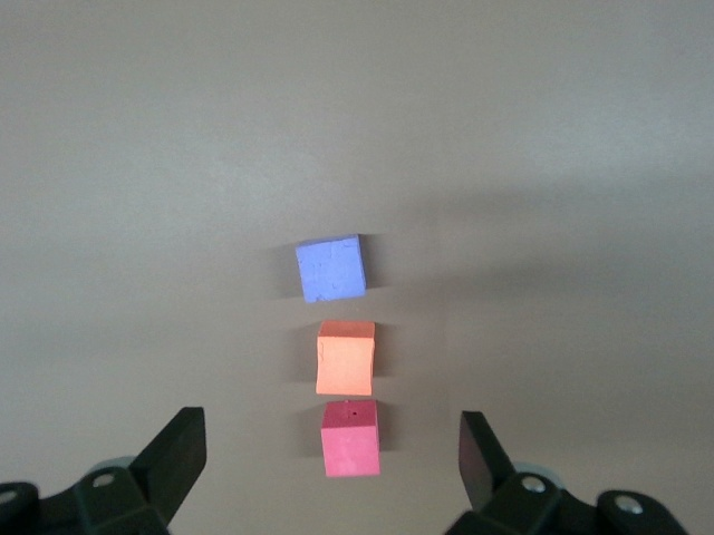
Is the spot at pixel [431, 426] further back in the scene than the spot at pixel [206, 62]? Return a boolean.
=> true
Is the spot at pixel [99, 512] nearer to the camera than the spot at pixel [441, 47], or the other way round?
=> the spot at pixel [99, 512]
Give me the direct distance from the spot at pixel [431, 426] to the spot at pixel [206, 62]. Round it.
=> about 19in
the depth at the spot at pixel [617, 42]? Round it.
=> about 17in
Give me the depth of the spot at pixel [569, 446]. Round it.
=> about 21in
